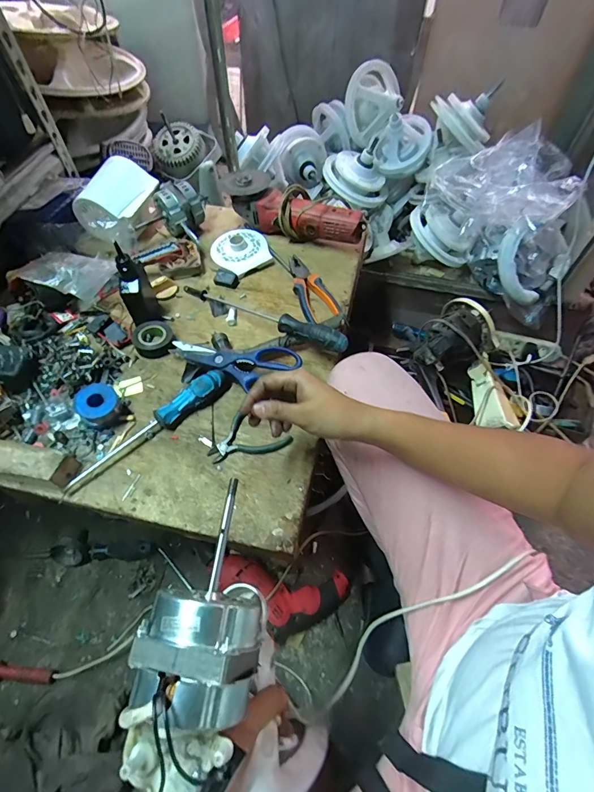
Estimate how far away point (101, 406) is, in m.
0.508
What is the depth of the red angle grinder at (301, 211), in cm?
73.6
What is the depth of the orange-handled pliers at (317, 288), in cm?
67.1
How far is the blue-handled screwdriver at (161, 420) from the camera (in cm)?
52.1
